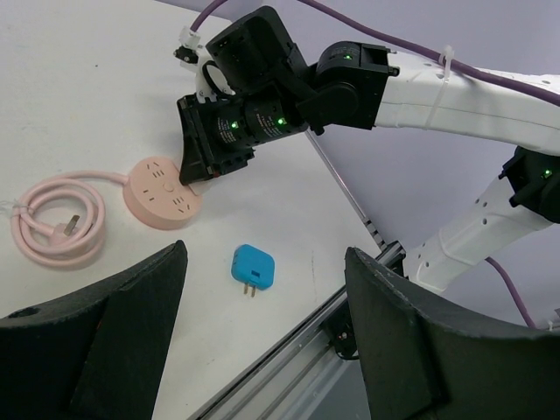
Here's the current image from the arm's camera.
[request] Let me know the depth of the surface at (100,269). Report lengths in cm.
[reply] The depth is 38.2 cm.
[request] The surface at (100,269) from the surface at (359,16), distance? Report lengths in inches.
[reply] Best guess: 28.8 in.
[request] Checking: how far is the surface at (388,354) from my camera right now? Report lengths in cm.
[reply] It's roughly 9.2 cm from the lens.
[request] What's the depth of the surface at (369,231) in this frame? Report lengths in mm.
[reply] Looks like 821 mm.
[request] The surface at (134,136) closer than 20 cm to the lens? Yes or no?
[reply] No.
